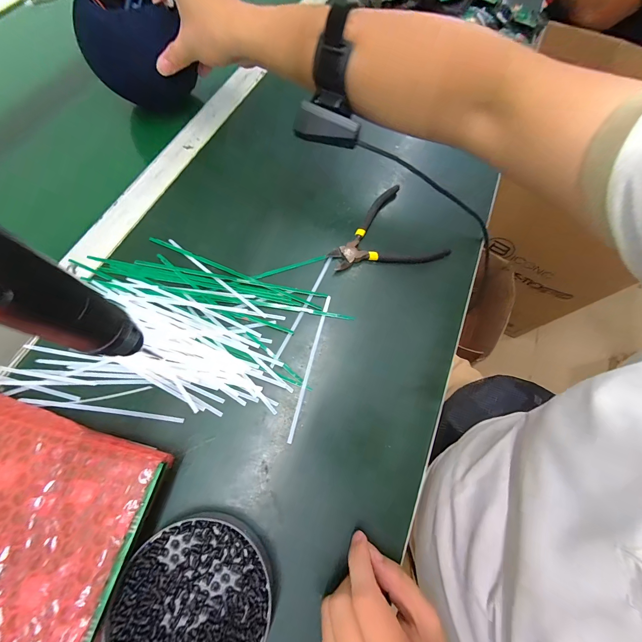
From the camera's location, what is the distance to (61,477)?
0.679ft

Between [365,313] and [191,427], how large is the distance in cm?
20.9

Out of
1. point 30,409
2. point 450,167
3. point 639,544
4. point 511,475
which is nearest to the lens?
point 639,544

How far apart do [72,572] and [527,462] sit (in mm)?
361

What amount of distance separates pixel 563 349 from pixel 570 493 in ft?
4.356

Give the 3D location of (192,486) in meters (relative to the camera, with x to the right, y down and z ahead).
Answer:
(-0.111, 0.143, 0.249)

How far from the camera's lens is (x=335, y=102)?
0.299 m

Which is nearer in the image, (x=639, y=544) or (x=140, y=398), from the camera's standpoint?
(x=639, y=544)

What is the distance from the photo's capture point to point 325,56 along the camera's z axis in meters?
0.270

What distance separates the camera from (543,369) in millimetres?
1259

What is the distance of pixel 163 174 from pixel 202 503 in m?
0.385

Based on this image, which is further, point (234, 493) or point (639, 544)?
point (234, 493)

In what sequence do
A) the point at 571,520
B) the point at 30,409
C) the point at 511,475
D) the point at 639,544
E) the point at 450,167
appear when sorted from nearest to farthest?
the point at 639,544, the point at 571,520, the point at 30,409, the point at 511,475, the point at 450,167

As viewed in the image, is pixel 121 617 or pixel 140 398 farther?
pixel 140 398

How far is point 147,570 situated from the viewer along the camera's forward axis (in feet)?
0.710

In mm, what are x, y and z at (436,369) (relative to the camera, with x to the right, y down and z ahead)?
(122, 52, 305)

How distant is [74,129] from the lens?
42.6 cm

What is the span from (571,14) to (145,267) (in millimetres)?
1067

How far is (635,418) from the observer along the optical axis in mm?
188

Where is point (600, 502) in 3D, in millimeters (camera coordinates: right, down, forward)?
(183, 119, 189)

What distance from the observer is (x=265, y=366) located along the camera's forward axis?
289 mm

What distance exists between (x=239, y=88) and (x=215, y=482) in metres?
0.531

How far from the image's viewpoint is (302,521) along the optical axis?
0.251 meters
